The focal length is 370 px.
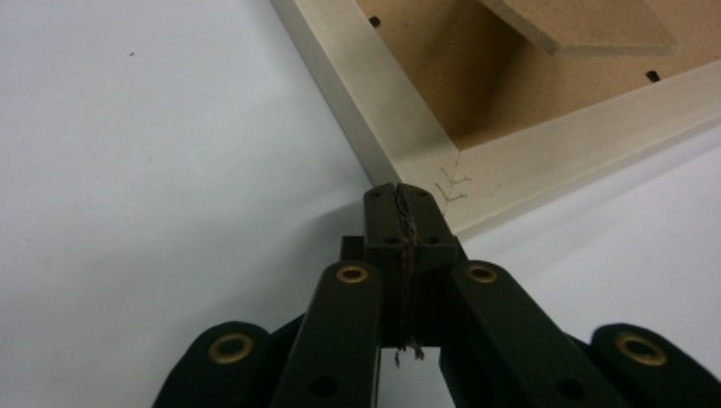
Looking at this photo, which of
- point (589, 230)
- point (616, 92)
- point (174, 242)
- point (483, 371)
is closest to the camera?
point (483, 371)

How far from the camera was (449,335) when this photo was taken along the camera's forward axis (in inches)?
2.86

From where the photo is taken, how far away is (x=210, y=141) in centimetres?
12.7

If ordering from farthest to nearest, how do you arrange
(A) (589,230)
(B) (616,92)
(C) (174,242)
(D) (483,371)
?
1. (B) (616,92)
2. (A) (589,230)
3. (C) (174,242)
4. (D) (483,371)

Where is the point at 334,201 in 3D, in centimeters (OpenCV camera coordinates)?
(-0.8, -0.1, 11.5)

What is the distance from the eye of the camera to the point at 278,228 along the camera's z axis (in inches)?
4.57

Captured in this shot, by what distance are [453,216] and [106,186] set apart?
0.106 metres

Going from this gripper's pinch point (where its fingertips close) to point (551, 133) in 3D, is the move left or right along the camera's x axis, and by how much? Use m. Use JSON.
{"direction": "right", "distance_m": 0.057}

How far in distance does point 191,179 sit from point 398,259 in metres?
0.079

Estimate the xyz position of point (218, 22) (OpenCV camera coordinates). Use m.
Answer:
(-0.060, -0.076, 0.154)

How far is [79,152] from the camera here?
0.387 ft

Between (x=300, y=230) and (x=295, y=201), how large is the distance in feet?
0.035

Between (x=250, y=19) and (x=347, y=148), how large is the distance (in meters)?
0.079

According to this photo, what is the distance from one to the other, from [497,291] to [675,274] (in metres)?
0.107

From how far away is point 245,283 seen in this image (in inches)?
4.19

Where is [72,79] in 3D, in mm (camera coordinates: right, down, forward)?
(-103, -45, 131)

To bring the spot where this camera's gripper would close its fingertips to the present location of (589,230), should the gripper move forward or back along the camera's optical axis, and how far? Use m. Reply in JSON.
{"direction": "forward", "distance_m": 0.022}

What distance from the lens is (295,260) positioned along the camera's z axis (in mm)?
112

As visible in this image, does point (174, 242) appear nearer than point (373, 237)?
No

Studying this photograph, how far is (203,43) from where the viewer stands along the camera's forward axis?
0.147 metres

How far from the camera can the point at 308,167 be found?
12.9 cm

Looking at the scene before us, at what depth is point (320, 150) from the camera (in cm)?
12.6

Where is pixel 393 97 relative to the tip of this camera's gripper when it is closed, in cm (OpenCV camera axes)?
(0.1, -3.7, 0.9)

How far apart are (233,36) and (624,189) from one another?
0.170 meters

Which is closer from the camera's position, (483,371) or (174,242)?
(483,371)

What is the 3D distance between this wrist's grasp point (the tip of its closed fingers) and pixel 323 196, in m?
0.025

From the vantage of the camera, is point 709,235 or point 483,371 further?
point 709,235
